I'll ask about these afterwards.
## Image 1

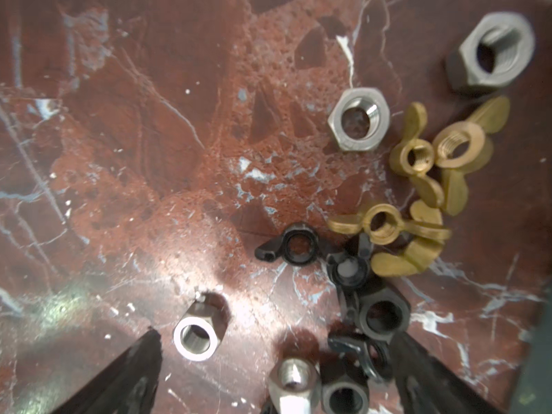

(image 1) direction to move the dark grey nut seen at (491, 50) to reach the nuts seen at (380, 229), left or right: left
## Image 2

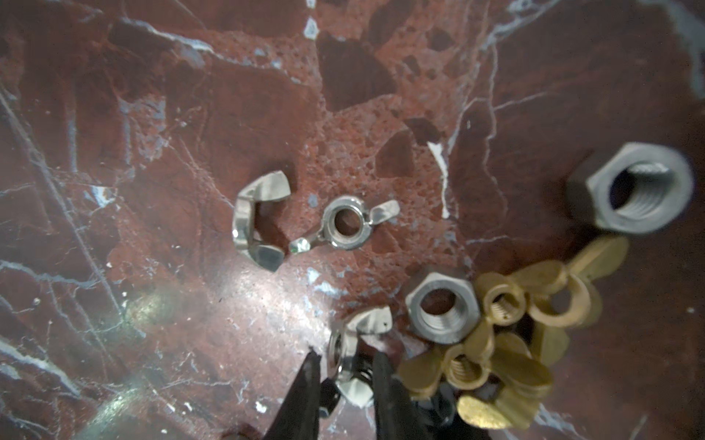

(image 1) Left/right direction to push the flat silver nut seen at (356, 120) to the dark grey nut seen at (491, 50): right.
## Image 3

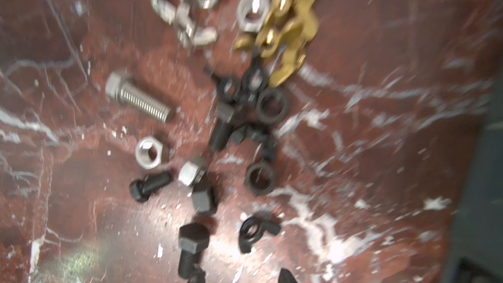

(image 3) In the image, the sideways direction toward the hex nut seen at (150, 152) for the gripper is left.
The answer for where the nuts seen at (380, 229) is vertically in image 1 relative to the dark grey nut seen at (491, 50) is down.
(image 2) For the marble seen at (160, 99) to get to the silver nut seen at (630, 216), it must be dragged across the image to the right.
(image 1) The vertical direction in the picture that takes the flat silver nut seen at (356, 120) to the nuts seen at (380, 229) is down.
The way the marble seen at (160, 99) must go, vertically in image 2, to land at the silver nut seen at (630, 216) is down.
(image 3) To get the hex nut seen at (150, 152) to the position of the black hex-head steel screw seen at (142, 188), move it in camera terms 2 millimetres left, 29 millimetres down and 9 millimetres back.
